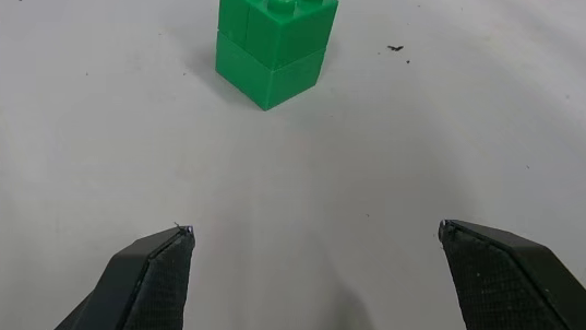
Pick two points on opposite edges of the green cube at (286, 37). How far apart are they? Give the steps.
Real span ≈ 4.5 cm
Endpoints: (219, 19), (325, 48)
Span in pixels = √((325 - 219)² + (48 - 19)²) = 110 px
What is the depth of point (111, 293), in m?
0.068
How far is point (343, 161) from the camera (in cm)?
17.3
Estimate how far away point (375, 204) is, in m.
0.160
